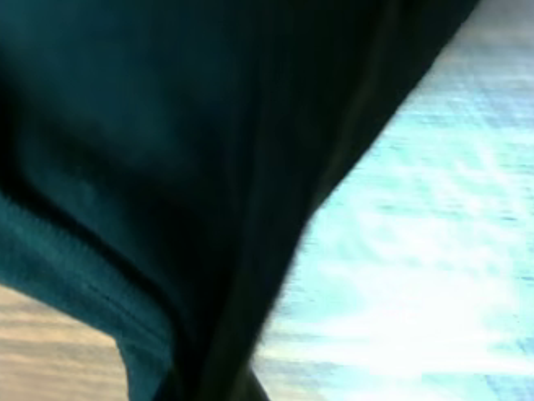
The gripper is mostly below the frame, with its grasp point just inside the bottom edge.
### Work out how the tool tip must move in its own frame to touch the fabric seen at column 91, row 83. (in millimeters)
Left: 31 mm, up: 41 mm, forward: 65 mm.

